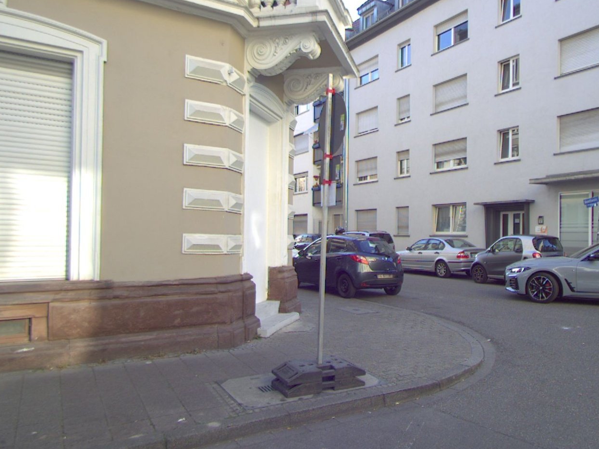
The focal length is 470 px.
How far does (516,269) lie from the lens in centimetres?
1045

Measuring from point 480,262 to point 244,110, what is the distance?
10.5m

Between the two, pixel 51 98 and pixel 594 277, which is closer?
pixel 51 98

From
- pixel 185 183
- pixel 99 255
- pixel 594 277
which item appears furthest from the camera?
pixel 594 277

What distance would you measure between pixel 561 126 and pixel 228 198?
48.4 feet

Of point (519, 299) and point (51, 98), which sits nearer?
point (51, 98)

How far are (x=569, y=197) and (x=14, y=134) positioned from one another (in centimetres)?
1647

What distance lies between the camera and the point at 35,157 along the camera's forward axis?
565cm

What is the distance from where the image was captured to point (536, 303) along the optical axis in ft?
31.8

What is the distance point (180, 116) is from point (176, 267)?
1.80 meters

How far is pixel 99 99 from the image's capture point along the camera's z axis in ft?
18.6

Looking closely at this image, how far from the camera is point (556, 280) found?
10282 millimetres

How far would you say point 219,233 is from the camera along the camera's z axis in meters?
6.28

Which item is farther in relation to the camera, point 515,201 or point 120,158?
point 515,201

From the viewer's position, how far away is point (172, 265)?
6043 mm

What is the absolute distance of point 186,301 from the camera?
5956mm

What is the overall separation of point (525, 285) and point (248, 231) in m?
6.61

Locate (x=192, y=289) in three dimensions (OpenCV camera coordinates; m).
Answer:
(-1.32, 0.78, 6.07)

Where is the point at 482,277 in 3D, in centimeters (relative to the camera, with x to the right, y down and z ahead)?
(618, 172, 1539)

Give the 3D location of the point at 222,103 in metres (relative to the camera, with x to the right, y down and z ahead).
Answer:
(-1.00, -1.53, 6.34)

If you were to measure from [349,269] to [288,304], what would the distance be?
291cm

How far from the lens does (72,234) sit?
220 inches

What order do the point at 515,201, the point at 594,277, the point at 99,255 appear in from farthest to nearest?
the point at 515,201, the point at 594,277, the point at 99,255
